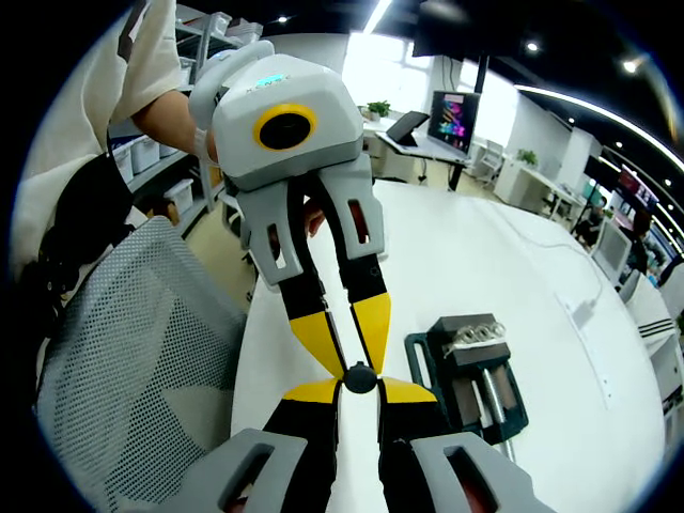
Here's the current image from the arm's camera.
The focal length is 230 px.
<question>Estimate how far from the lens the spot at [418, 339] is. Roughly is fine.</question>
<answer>Around 246 mm</answer>
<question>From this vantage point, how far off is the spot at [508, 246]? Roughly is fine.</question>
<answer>Around 459 mm</answer>
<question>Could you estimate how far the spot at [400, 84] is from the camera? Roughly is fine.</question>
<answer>Around 3079 mm</answer>
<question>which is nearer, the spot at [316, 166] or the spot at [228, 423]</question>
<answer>The spot at [316, 166]</answer>
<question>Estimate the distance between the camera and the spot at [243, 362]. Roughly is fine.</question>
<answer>Around 204 mm</answer>
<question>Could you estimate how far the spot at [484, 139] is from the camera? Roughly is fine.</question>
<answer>Around 3487 mm</answer>
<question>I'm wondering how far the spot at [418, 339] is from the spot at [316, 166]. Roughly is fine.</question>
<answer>Around 212 mm</answer>
